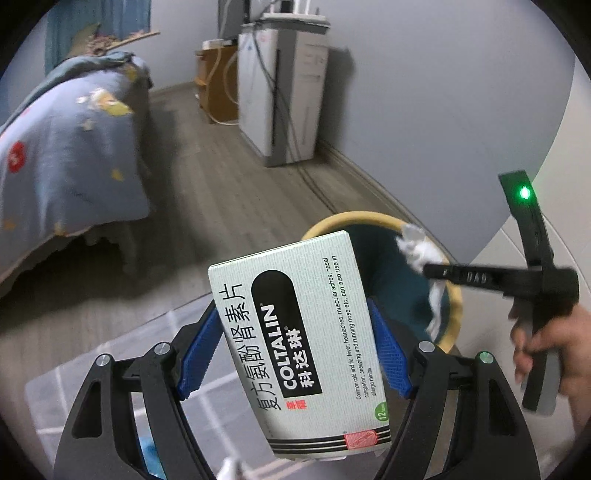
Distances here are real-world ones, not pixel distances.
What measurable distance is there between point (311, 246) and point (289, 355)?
0.161 ft

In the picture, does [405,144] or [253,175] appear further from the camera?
[253,175]

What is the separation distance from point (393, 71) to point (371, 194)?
0.456 m

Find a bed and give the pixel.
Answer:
[70,147]

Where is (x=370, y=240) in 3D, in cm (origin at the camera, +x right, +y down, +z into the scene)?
(13.1, -0.5, 38.4)

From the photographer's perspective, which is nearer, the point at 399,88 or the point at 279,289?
the point at 279,289

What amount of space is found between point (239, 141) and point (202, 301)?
0.999m

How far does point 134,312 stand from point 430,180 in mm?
894

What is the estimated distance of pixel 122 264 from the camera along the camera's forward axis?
0.538 metres

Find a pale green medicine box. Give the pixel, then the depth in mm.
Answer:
(299, 343), 91 mm

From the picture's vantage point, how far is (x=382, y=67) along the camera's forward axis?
1.713ft

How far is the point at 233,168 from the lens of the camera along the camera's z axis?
0.885 metres

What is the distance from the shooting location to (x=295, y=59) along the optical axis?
586mm

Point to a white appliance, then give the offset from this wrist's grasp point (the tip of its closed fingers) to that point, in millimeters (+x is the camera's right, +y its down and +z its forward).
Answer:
(288, 92), offset (-25, -573, 551)

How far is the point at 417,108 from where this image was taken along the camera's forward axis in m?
0.499

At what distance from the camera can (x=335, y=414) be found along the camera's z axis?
0.082 meters

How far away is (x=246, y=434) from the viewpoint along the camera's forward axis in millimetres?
176

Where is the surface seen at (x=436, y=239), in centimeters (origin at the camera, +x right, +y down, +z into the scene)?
(43.9, -1.3, 61.3)

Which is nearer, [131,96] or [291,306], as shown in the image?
[291,306]

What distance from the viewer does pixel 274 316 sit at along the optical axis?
9.4cm
